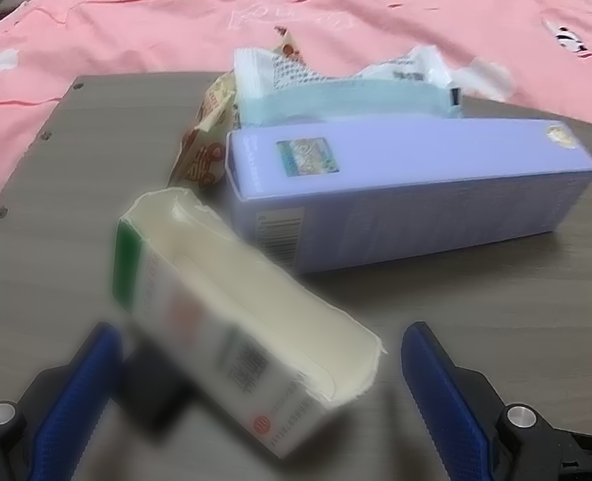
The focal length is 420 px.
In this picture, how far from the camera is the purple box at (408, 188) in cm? 12.0 centimeters
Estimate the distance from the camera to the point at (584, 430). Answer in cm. 12.1 centimeters
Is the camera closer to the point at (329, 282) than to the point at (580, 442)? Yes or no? No
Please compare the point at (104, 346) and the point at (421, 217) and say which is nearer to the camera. The point at (104, 346)
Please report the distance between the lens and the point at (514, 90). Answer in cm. 34.6 centimeters
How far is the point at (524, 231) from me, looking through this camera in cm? 16.4 centimeters
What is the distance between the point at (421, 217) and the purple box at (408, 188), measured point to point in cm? 1.7 centimeters
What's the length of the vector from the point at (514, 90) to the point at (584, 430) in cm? 32.9 centimeters
